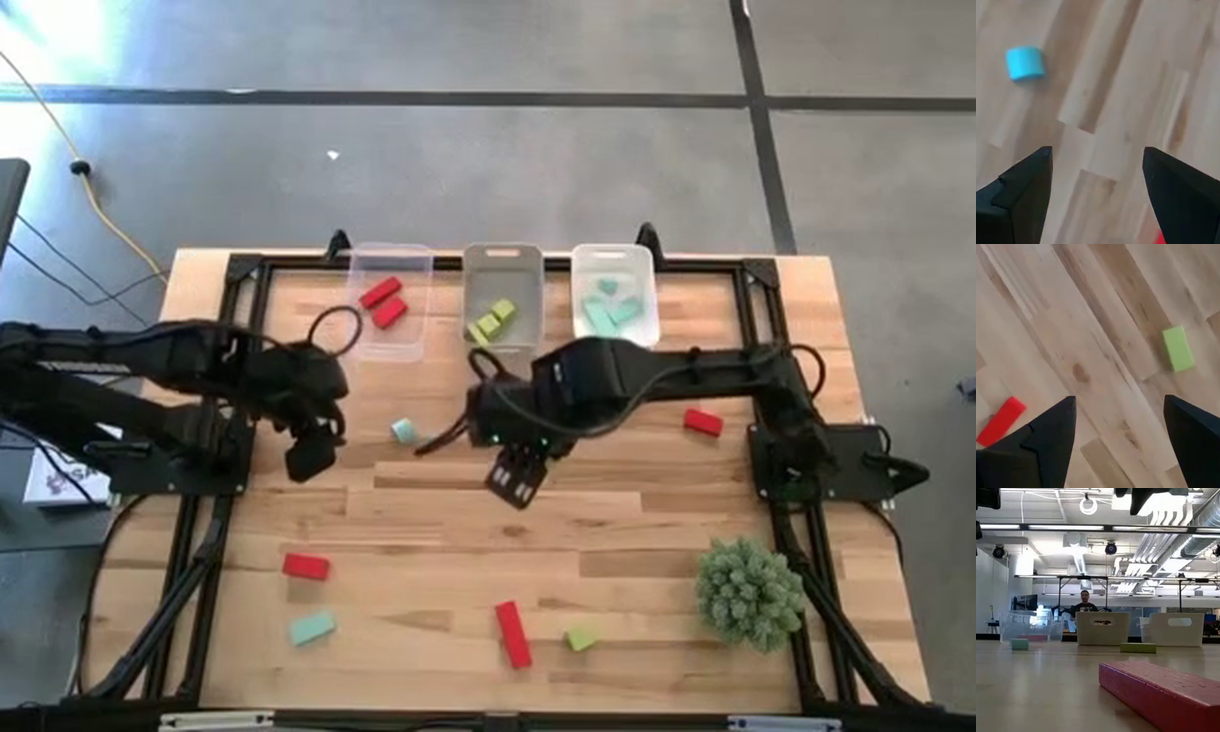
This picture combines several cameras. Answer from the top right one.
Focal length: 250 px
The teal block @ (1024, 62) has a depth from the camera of 26 cm.
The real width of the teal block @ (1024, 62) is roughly 4 cm.
